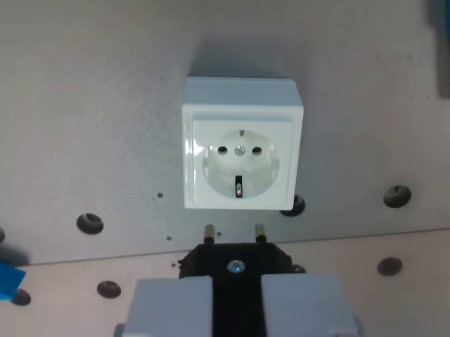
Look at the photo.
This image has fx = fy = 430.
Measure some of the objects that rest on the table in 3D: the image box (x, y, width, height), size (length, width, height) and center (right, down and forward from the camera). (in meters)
white power socket: [182, 77, 122, 133], [0.061, 0.059, 0.051], [0.008, -0.016, 0.240] m

